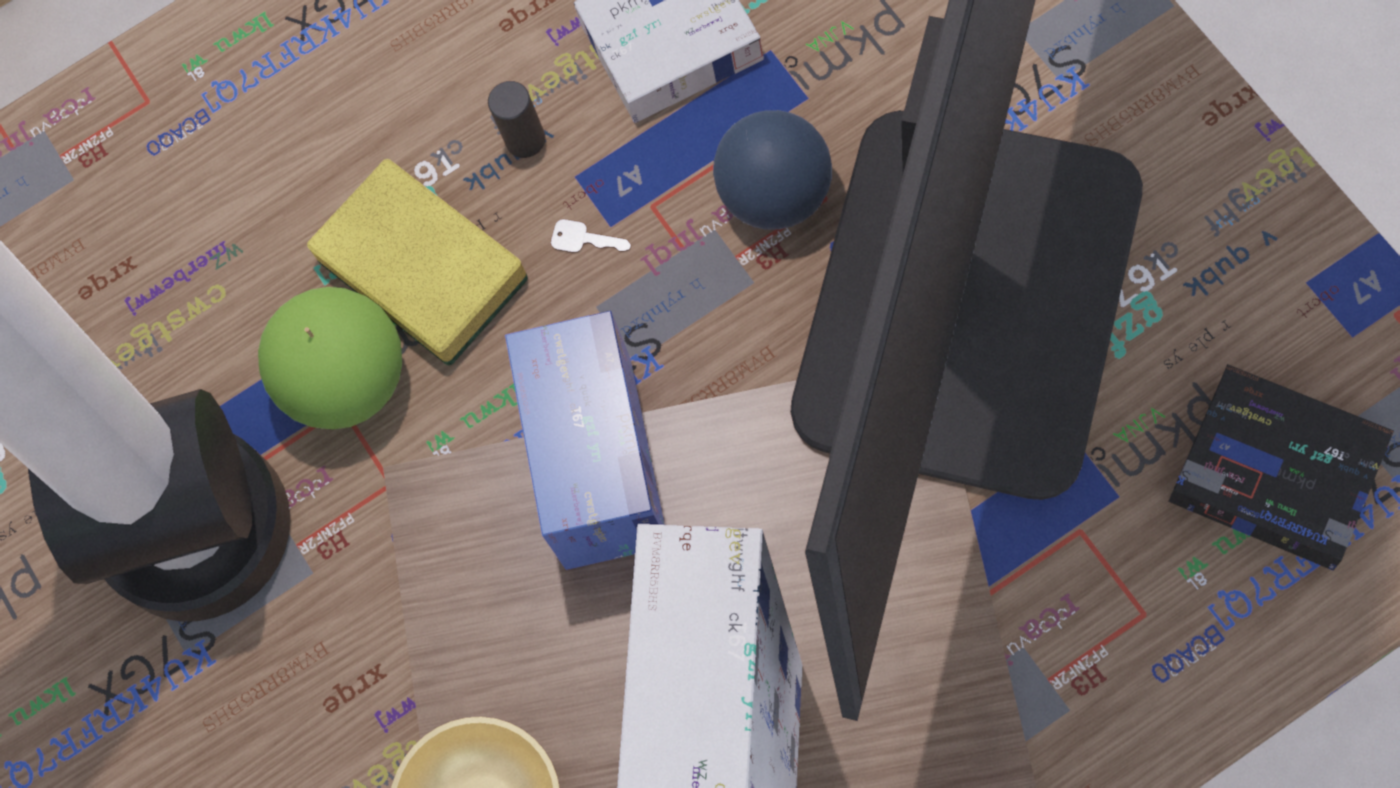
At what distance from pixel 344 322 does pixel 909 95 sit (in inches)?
15.14

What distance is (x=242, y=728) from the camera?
1155 mm

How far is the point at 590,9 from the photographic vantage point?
124.7 centimetres

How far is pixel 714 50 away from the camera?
4.031 ft

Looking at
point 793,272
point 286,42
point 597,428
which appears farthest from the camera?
point 286,42

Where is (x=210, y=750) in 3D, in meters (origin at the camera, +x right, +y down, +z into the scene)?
(-0.279, 0.203, 1.153)

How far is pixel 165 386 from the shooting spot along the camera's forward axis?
1228 millimetres

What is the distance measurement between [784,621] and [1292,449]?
1.063 feet

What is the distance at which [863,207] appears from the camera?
120.4cm

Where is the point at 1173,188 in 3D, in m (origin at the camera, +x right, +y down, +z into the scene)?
(0.281, -0.122, 1.201)

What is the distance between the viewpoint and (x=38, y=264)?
126.4cm

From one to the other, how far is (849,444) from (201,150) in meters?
0.70

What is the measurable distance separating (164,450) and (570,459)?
0.21 metres

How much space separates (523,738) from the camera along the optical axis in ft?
3.63

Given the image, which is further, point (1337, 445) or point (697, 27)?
point (697, 27)

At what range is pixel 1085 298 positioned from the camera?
3.842ft

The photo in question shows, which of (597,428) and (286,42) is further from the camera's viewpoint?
(286,42)
